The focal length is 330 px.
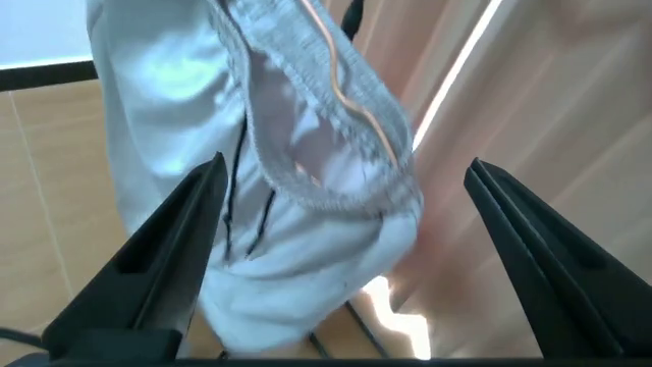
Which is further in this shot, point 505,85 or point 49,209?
point 49,209

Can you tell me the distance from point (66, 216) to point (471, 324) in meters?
1.26

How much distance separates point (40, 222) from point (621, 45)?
56.93 inches

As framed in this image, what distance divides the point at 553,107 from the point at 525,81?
0.190 feet

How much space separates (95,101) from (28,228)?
602mm

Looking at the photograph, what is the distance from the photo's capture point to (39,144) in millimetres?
1205

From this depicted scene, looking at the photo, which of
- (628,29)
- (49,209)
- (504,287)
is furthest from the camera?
(49,209)

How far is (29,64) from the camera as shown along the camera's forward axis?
140.1 cm

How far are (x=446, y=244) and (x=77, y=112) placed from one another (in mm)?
1457

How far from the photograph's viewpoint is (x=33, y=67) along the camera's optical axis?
1.41 metres

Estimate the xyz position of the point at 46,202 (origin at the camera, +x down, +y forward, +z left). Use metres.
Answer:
(0.053, 1.080, 0.917)

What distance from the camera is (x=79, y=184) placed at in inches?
44.87

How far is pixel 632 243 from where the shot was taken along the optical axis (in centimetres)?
50.2

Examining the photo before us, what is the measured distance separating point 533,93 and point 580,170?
0.462 feet

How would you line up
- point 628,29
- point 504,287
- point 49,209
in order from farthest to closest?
point 49,209
point 504,287
point 628,29

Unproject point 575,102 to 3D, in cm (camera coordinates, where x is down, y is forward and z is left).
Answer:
(-12.1, 47.4, -36.2)

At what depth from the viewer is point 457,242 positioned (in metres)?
0.77

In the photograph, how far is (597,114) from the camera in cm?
46.1

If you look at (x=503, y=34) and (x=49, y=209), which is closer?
(x=503, y=34)

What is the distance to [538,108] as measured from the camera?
1.686 feet

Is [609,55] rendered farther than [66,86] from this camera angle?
No

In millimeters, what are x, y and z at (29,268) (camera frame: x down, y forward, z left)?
(238, 949, 856)

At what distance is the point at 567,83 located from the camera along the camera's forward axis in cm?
46.9
